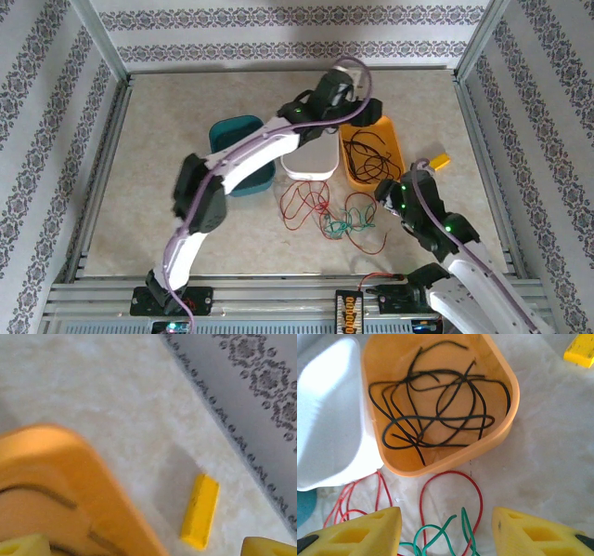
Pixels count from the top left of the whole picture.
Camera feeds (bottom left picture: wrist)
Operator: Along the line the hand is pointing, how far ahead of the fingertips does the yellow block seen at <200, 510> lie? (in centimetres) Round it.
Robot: 24 centimetres
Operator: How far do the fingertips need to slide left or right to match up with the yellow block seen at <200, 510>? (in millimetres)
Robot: right 65 millimetres
